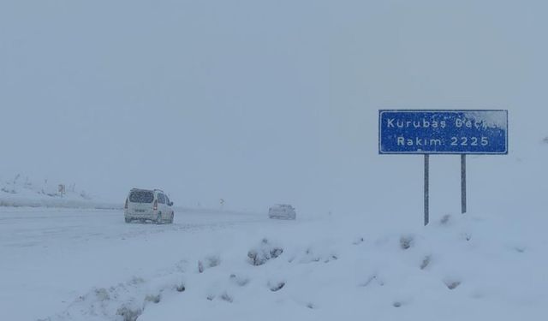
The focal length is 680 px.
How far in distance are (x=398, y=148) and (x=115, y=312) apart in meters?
6.99

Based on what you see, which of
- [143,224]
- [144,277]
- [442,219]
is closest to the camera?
[442,219]

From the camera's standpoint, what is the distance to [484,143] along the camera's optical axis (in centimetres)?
1317

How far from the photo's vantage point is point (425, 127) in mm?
13398

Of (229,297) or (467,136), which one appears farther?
(467,136)

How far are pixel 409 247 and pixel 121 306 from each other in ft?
11.6

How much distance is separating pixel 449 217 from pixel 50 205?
1358 inches

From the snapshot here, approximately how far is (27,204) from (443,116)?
98.6ft

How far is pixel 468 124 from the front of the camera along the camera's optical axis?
13.3 metres

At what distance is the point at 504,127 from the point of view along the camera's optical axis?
1320 cm

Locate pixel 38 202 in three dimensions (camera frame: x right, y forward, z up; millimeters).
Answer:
(-13603, 39281, -2419)

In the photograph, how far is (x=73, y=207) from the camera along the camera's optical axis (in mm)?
41344

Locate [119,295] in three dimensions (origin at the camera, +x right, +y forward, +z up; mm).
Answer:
(-2069, 9117, -1811)

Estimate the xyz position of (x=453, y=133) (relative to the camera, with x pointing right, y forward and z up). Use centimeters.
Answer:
(350, 1329, 52)

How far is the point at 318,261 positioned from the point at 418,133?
576 cm

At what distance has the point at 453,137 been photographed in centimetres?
1329

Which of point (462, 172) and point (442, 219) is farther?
point (462, 172)

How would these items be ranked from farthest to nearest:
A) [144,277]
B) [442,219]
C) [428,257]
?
[144,277]
[442,219]
[428,257]

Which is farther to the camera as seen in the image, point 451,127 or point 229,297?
point 451,127

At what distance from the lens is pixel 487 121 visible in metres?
13.2

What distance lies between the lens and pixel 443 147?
43.7ft

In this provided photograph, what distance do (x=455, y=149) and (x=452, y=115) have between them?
67 centimetres

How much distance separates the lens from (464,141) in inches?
520
